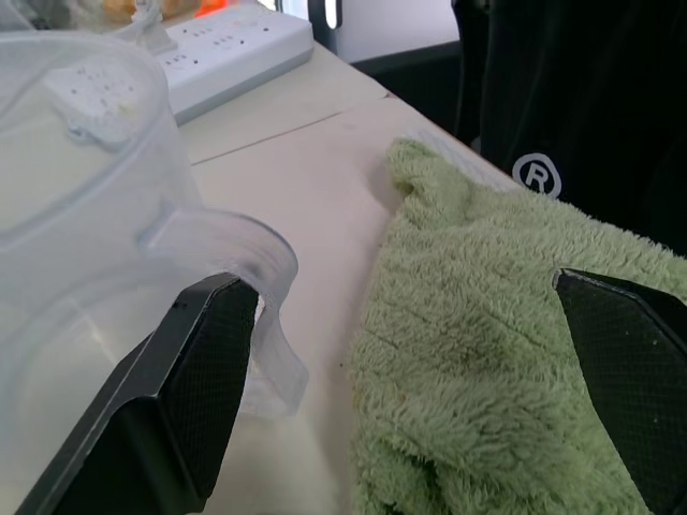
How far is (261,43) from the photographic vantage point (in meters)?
0.312

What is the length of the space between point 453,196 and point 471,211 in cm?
1.1

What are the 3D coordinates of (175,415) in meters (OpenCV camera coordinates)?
(-0.023, 0.023, 0.060)

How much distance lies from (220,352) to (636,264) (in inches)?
4.74

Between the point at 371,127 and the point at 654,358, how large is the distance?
237 mm

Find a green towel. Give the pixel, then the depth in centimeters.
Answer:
(484, 353), 12.0 centimeters

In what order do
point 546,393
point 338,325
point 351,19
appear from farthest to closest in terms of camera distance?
point 351,19, point 338,325, point 546,393

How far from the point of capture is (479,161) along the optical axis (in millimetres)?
229

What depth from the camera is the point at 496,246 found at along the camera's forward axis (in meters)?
0.141

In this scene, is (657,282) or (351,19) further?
(351,19)

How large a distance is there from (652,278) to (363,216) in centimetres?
12.7

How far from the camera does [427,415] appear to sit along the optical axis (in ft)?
0.344

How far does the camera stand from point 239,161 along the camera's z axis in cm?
25.7

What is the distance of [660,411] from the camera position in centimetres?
6.8

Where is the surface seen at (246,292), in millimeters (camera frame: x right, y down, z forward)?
(-19, 8, 90)

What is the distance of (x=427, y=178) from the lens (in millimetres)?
196

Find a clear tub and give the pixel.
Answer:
(86, 214)

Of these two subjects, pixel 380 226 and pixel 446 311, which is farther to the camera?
pixel 380 226

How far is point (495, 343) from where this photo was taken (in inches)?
4.72
